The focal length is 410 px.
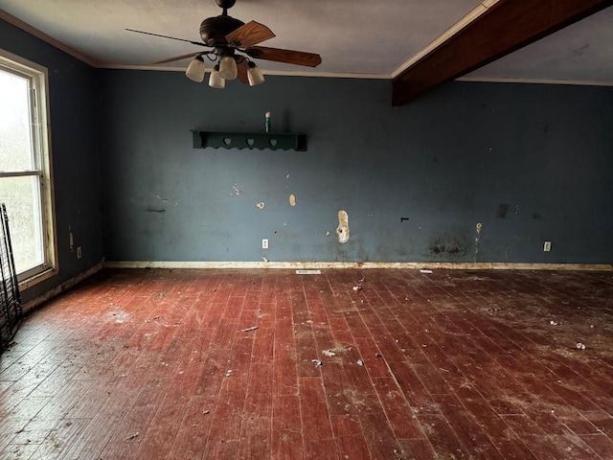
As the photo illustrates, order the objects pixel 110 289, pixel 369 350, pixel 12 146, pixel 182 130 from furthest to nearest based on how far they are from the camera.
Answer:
pixel 182 130 > pixel 110 289 > pixel 12 146 > pixel 369 350

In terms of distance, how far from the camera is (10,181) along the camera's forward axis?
11.4ft

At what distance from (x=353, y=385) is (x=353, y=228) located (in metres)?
2.98

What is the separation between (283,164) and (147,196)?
5.57 ft

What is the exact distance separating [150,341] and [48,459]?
4.02ft

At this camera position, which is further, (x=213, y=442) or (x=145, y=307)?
(x=145, y=307)

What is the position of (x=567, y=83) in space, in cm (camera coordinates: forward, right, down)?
(514, 326, -182)

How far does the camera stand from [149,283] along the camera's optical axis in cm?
447

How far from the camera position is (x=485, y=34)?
2.95 m

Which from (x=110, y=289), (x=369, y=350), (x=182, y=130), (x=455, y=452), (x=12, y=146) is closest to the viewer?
(x=455, y=452)

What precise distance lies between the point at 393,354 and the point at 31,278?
315 centimetres

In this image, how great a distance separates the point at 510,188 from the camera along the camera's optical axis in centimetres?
529

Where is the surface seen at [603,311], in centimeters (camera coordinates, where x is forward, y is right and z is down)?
(382, 275, 76)

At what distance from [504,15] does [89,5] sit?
2874 mm

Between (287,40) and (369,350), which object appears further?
(287,40)

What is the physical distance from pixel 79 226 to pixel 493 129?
16.5 ft

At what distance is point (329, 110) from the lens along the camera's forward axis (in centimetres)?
507

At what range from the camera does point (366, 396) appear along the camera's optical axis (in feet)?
7.64

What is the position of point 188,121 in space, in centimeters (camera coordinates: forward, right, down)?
(494, -142, -130)

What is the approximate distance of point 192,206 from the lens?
506 centimetres

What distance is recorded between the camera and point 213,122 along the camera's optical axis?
16.3ft

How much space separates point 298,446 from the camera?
74.8 inches

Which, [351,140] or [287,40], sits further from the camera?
[351,140]
